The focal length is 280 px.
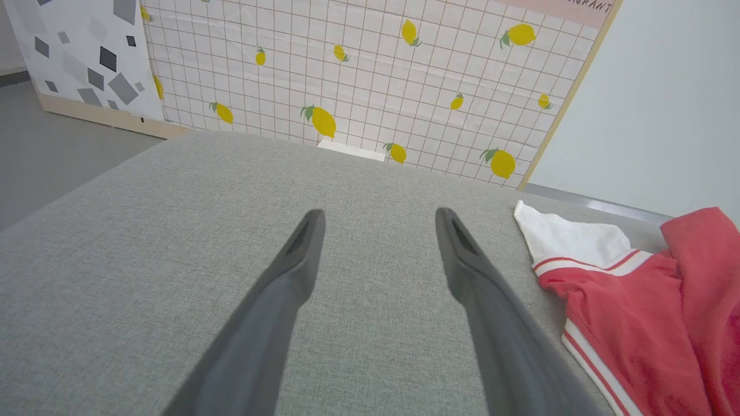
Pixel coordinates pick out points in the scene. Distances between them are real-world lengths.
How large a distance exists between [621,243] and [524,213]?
0.364 feet

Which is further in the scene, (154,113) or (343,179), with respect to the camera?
(154,113)

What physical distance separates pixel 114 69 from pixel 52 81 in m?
0.314

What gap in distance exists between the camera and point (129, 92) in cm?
97.4

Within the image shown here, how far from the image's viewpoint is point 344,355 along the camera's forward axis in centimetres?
18.2

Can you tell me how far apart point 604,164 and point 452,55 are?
775 millimetres

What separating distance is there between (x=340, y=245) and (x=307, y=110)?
0.759 m

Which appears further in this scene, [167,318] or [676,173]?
[676,173]

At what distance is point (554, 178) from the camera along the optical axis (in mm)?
1116

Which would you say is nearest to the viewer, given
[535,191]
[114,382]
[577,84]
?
[114,382]

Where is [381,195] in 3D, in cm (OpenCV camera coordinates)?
(1.8, -0.3, 34.0)

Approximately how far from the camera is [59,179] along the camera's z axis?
2.701 feet

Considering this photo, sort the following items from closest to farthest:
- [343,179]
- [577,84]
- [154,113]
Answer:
[343,179]
[577,84]
[154,113]

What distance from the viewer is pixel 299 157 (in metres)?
0.387

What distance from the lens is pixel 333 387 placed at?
16.7cm

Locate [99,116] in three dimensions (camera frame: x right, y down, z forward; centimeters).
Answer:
(-102.2, -30.9, 105.5)

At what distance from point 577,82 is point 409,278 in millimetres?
848

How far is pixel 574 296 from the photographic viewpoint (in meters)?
0.225

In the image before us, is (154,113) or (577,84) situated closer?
(577,84)

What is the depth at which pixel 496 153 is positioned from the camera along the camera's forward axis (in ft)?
2.962

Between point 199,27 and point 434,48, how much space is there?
687mm

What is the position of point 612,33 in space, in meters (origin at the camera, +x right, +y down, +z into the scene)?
(0.750, -0.499, 0.828)

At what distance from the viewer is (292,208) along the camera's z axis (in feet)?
0.961
